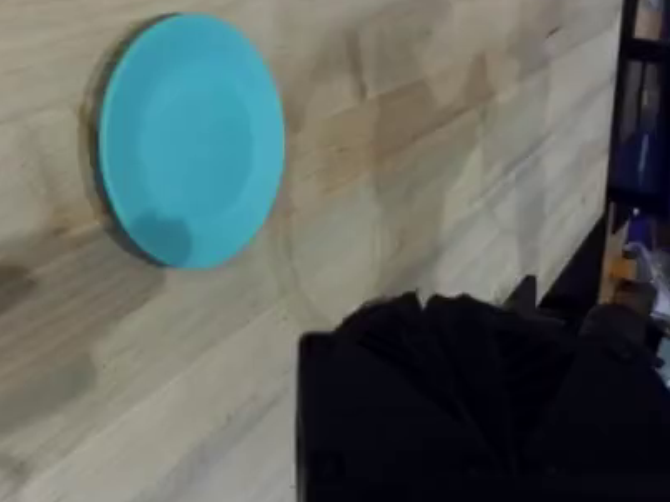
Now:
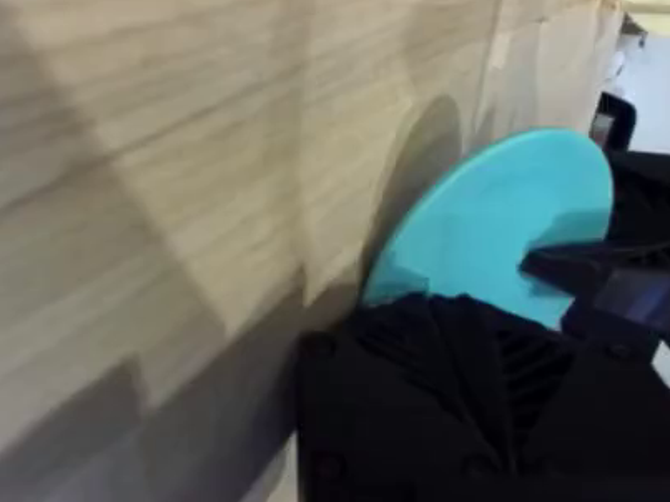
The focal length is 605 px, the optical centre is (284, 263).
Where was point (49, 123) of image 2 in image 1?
out of view
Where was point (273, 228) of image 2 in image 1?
out of view
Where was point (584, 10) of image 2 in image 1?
out of view
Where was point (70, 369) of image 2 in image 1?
out of view
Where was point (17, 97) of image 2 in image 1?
out of view
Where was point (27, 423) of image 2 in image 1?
out of view
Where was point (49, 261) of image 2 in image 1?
out of view
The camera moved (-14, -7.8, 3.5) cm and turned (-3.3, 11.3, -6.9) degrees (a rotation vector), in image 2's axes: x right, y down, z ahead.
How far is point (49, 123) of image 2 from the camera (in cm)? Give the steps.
Match in image 1: out of view, so can't triangulate
Depth ~ 7.1 cm
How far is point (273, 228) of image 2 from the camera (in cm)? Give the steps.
Match in image 1: out of view, so can't triangulate
Depth ~ 12.7 cm
